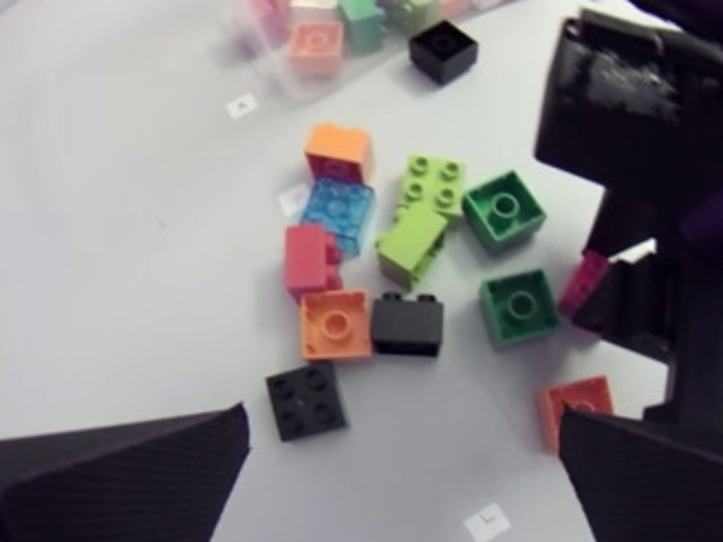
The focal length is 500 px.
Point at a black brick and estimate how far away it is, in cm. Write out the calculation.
Position in the image: (307, 399)
Edges: (271, 409), (338, 393)
Span in the image = sqrt((338 - 271)^2 + (409 - 393)^2) = 69 px
Actual span ≈ 3.2 cm
Depth = focal length * actual span / span in the image = 500 * 3.2 / 69 = 23.2 cm
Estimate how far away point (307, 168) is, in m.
0.280
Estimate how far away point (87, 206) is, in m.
0.281
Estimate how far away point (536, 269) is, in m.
0.233
